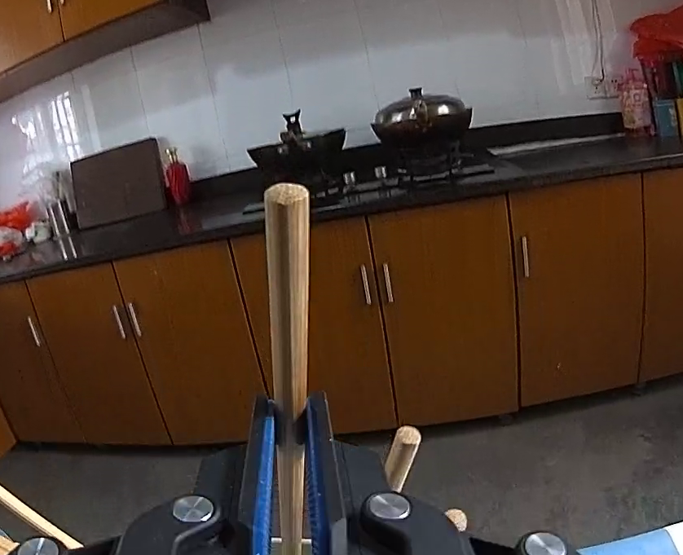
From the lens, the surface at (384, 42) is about 65 inches away.
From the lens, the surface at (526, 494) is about 46 inches away.
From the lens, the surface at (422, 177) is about 54 inches away.
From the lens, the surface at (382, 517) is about 3 inches away.
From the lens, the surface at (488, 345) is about 54 inches away.
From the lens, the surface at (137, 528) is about 3 inches away.
